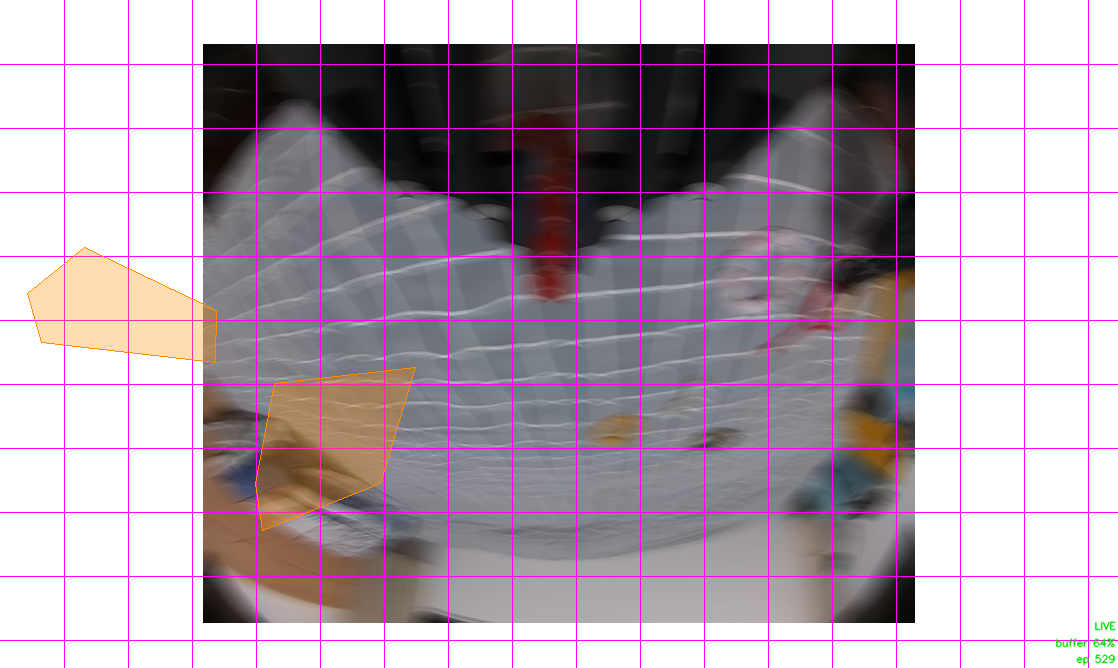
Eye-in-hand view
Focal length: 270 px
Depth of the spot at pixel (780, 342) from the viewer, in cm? 18.4 centimetres
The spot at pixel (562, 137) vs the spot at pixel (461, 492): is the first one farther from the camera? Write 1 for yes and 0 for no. 0
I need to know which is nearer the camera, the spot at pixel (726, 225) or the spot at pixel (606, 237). The spot at pixel (606, 237)
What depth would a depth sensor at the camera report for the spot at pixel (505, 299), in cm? 17.0 centimetres
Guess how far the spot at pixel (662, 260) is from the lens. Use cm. 14.5 centimetres
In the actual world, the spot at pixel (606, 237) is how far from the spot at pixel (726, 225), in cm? 9.0 centimetres
